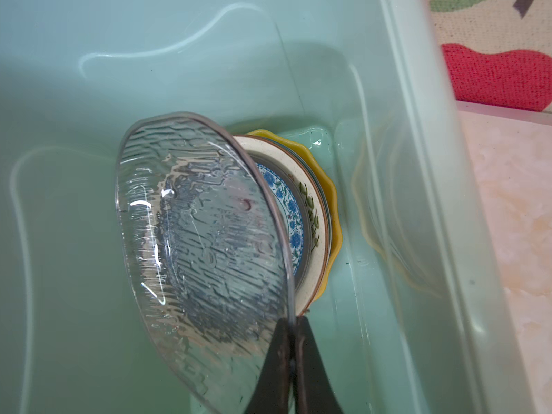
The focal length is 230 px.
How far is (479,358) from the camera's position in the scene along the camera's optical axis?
56 millimetres

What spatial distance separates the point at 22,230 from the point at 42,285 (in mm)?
38

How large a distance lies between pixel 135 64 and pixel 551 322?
399 millimetres

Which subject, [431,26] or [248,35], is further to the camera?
[248,35]

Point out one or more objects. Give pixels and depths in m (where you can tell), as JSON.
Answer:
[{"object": "green plant", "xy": [313, 212], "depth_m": 0.202}, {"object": "clear glass plate", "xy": [200, 229]}]

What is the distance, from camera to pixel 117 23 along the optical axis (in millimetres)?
139

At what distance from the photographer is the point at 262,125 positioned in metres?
0.254

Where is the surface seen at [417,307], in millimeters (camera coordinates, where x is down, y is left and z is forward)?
(35, -53, 85)

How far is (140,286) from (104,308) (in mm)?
75

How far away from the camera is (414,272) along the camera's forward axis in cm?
8.2

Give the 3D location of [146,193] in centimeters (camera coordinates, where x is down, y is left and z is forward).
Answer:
(-0.8, 8.1, 15.1)

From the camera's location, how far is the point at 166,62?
167mm

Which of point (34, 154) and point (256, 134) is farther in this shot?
point (256, 134)

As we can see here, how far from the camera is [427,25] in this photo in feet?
0.218

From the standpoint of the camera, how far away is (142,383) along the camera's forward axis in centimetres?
22.7

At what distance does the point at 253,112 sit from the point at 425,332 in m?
0.214

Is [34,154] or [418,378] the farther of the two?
[34,154]

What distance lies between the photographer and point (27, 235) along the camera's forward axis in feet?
0.571
